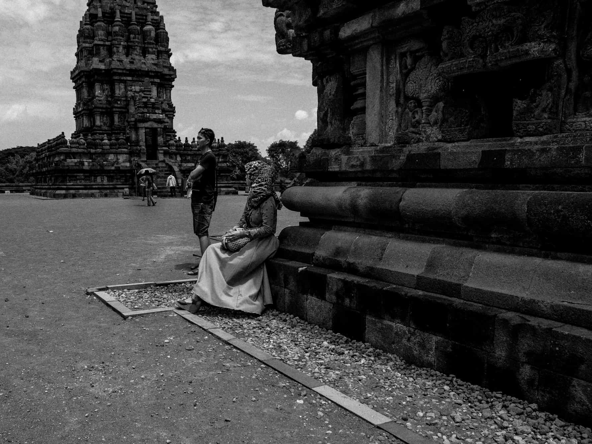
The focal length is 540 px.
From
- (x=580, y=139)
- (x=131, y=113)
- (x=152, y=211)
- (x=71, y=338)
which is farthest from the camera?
(x=131, y=113)

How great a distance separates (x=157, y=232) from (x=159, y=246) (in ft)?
8.62

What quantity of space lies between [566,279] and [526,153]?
3.21ft

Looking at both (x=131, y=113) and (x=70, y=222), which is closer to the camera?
(x=70, y=222)

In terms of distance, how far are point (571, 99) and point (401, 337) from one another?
224cm

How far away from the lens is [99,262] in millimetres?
9050

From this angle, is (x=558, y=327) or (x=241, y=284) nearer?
(x=558, y=327)

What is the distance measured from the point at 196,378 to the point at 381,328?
5.11ft

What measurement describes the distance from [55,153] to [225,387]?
39.9 meters

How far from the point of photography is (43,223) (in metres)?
16.0

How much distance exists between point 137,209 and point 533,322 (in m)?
20.5

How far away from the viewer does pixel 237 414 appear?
350cm

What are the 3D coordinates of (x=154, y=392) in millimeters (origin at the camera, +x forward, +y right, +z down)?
(3817, -986, 1191)

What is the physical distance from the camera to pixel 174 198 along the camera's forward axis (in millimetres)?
32636

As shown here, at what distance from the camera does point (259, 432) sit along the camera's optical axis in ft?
10.7

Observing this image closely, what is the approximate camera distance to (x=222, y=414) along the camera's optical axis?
11.5ft

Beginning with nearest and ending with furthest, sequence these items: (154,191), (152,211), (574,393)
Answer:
(574,393) < (152,211) < (154,191)

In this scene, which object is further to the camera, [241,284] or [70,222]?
[70,222]

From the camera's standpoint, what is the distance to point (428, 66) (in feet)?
16.9

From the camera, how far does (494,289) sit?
3.89 meters

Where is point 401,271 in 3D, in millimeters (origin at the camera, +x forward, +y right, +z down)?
(4630, 906, 425)

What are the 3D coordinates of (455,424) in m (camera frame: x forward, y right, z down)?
(3.34, 0.99, 1.25)

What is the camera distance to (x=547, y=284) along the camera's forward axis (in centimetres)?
360
